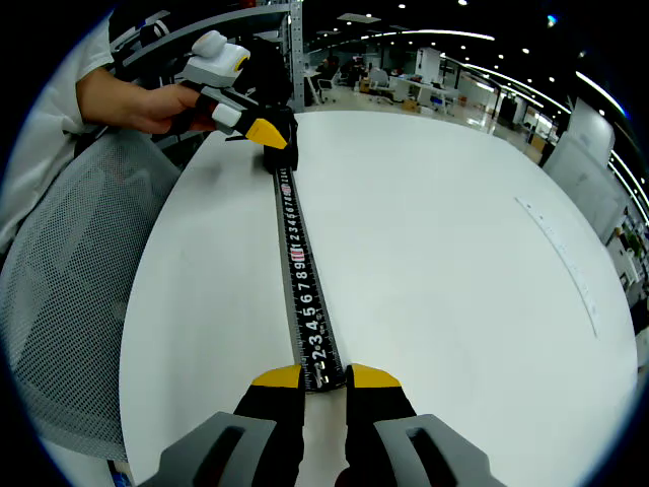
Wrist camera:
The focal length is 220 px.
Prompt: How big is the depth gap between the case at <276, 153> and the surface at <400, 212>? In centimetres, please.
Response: about 3.6 cm

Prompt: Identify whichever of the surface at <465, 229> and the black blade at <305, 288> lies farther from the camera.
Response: the surface at <465, 229>

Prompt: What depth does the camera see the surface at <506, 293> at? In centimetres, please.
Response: about 15.6 cm

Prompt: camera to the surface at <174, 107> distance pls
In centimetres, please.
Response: about 17.4 cm

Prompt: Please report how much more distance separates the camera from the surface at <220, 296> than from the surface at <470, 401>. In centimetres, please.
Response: about 5.7 cm

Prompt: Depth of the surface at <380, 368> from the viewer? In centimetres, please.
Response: about 12.5 cm

